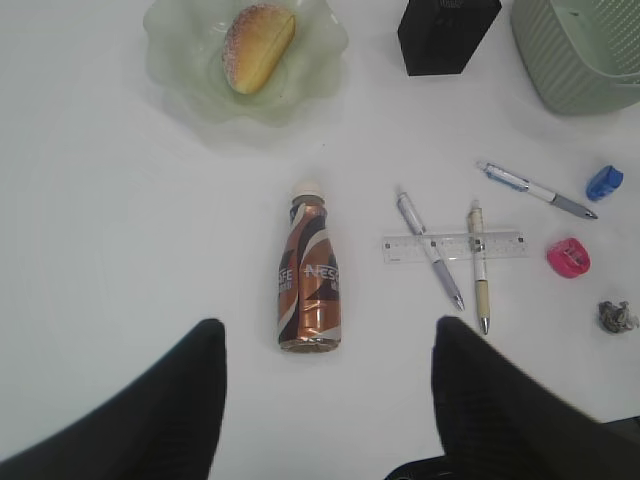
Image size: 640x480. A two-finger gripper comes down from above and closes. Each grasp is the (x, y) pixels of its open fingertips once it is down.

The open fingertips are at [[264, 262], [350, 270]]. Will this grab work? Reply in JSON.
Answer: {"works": true}

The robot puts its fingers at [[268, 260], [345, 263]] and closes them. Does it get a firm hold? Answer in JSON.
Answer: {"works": true}

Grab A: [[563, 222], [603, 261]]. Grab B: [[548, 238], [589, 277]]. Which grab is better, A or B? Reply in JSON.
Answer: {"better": "B", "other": "misses"}

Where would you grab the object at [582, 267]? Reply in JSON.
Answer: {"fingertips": [[550, 236], [583, 285]]}

